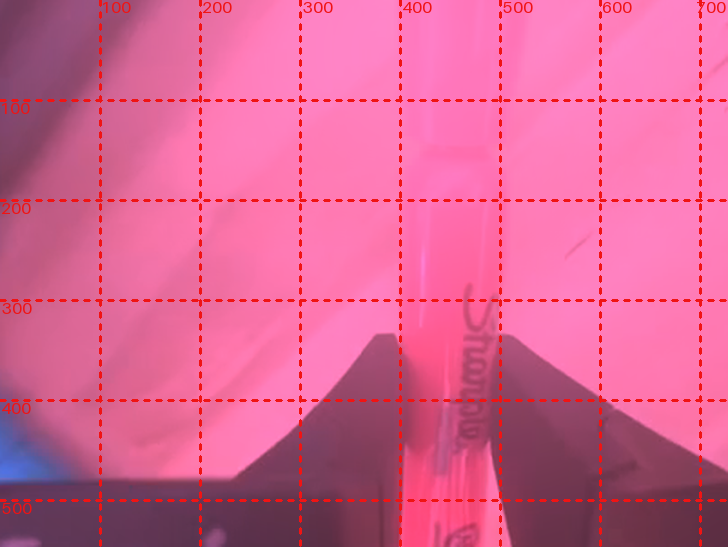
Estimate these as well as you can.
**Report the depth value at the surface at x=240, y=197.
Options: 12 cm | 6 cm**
12 cm

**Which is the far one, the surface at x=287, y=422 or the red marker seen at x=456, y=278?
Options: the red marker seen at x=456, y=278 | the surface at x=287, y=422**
the surface at x=287, y=422

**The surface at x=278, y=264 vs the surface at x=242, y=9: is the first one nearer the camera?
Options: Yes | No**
No

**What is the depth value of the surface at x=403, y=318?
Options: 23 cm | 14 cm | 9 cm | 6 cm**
9 cm

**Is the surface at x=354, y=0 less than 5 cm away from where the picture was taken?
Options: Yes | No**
No

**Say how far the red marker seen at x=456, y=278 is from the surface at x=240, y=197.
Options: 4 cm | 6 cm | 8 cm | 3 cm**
6 cm

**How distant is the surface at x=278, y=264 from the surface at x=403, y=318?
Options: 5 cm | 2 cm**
5 cm

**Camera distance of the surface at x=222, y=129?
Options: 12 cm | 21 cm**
12 cm

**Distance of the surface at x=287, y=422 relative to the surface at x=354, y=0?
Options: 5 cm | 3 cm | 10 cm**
10 cm

